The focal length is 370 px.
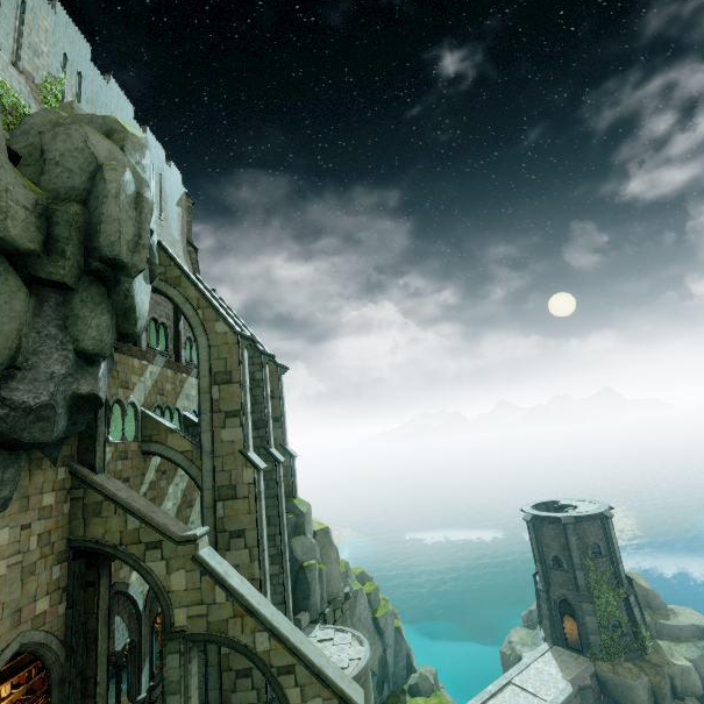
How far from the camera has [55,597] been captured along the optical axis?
12.3 metres

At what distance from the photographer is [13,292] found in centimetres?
1051

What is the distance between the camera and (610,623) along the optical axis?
27.6 metres

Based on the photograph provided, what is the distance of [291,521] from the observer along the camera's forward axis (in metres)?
23.8

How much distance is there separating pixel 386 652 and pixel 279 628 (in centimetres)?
1980

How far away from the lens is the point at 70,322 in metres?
11.8

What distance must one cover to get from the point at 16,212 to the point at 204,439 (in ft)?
36.5

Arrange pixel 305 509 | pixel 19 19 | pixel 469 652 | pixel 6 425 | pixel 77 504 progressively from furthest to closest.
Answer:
pixel 469 652 > pixel 305 509 > pixel 19 19 > pixel 77 504 > pixel 6 425

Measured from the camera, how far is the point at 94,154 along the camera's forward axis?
12.7 m

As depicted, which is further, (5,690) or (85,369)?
(5,690)

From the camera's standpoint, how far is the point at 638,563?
74.7 metres

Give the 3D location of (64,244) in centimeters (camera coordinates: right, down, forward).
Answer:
(-861, -321, 1128)

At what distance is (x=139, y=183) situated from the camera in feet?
45.9

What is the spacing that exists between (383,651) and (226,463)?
20357mm

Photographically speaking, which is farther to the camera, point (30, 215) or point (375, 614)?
point (375, 614)

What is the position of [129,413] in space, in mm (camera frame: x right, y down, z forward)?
(-10680, 2961, 18120)

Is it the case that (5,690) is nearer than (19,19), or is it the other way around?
(5,690)

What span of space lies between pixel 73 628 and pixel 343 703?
9153 mm

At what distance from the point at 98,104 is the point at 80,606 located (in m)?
23.4

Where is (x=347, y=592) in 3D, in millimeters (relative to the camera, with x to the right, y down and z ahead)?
(-308, 16429, 25548)

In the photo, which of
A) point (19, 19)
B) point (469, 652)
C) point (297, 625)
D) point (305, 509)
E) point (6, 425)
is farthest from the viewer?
point (469, 652)

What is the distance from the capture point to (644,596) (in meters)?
31.9

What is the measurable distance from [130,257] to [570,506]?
1504 inches
